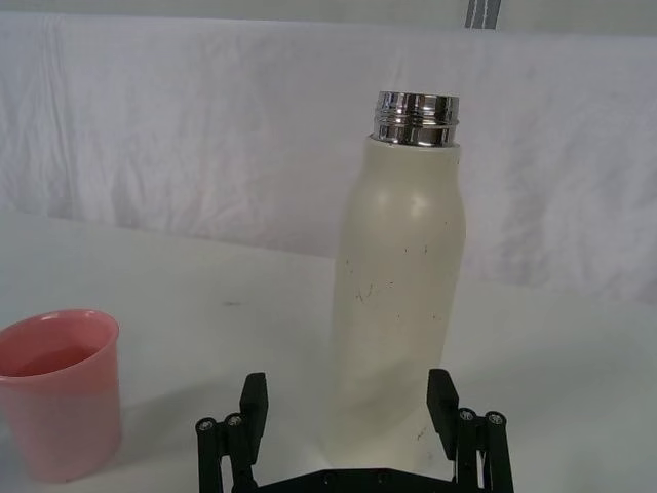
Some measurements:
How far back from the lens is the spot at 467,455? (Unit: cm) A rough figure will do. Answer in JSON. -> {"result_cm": 14}
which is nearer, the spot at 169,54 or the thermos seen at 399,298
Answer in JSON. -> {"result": "thermos seen at 399,298"}
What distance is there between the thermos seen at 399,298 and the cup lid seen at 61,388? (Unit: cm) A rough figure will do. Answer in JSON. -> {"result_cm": 18}
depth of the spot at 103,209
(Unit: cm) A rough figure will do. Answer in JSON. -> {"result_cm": 71}
